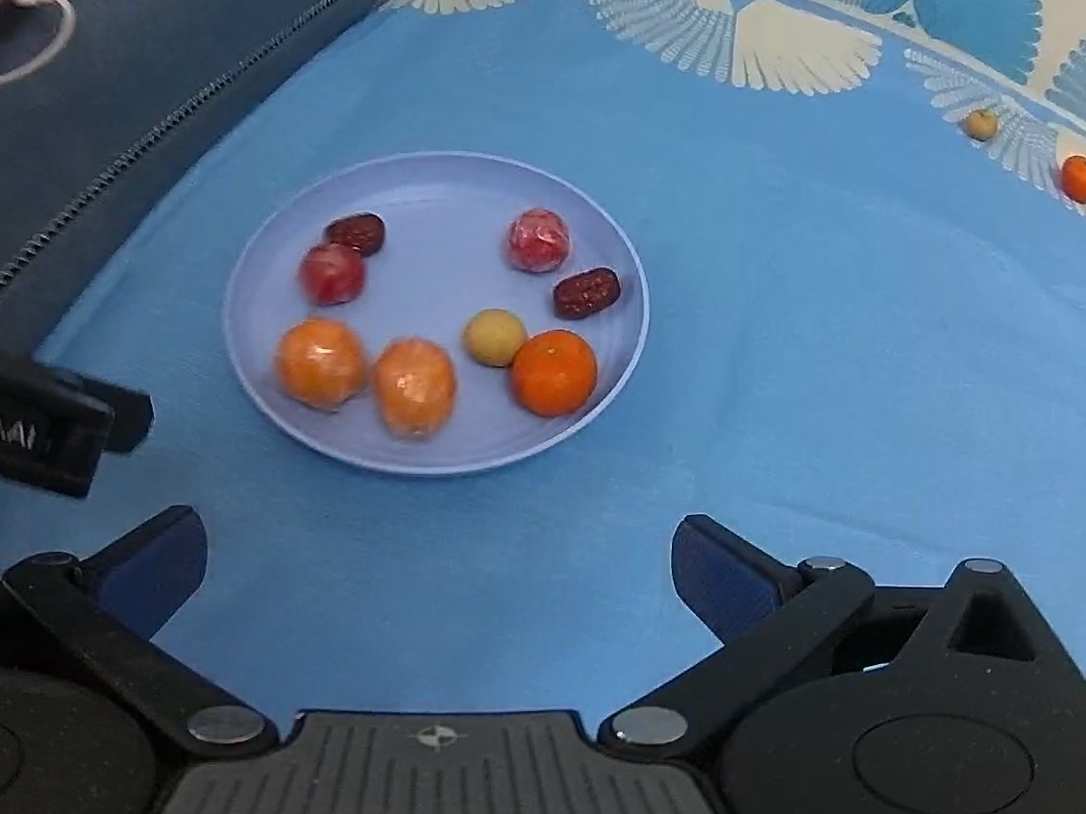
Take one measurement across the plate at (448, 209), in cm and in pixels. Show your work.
Real span: about 19.9 cm
Edge pixels: (224, 314), (648, 314)
Span in the image = 648 - 224 = 424 px
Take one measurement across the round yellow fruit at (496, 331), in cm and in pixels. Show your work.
Real span: about 2.6 cm
Edge pixels: (477, 361), (509, 312)
Span in the image = sqrt((509 - 477)^2 + (361 - 312)^2) = 59 px
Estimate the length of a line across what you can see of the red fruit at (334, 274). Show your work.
Real span: about 3.3 cm
Edge pixels: (298, 274), (365, 274)
Span in the image = 365 - 298 = 67 px
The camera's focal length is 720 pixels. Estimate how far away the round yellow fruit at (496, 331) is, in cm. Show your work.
Distance = focal length * real span / span in the image = 720 * 2.6 / 59 = 31.7 cm
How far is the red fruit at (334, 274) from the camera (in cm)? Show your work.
Distance = focal length * real span / span in the image = 720 * 3.3 / 67 = 35.5 cm
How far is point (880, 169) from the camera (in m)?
0.415
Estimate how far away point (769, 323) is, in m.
0.344
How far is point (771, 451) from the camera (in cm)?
29.8
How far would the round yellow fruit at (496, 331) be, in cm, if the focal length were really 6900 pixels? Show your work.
Distance = focal length * real span / span in the image = 6900 * 2.6 / 59 = 304.1 cm
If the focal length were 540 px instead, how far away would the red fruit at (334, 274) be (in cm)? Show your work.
Distance = focal length * real span / span in the image = 540 * 3.3 / 67 = 26.6 cm
